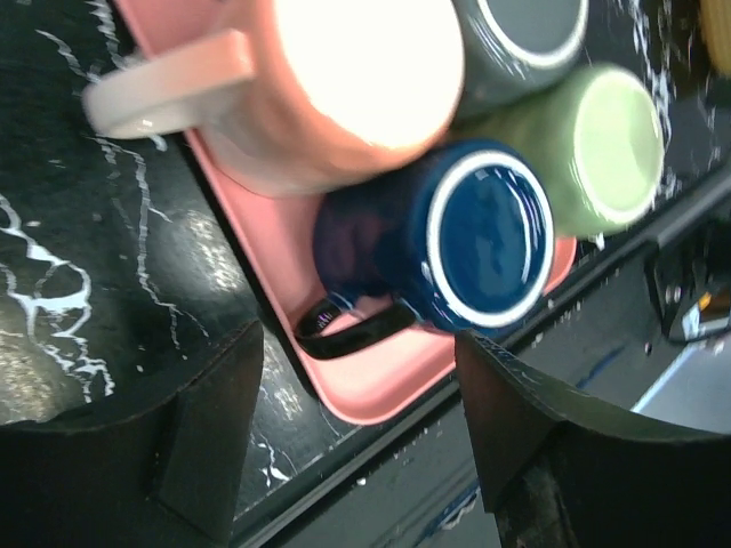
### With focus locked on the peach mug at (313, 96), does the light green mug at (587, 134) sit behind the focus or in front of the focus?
Behind the focus.

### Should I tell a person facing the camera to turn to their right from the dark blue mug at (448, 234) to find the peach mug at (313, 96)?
Yes.

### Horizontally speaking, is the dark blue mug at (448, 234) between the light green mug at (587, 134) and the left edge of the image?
Yes.

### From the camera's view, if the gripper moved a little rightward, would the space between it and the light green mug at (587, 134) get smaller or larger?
Smaller.

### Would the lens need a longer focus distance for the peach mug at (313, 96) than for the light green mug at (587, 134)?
No.

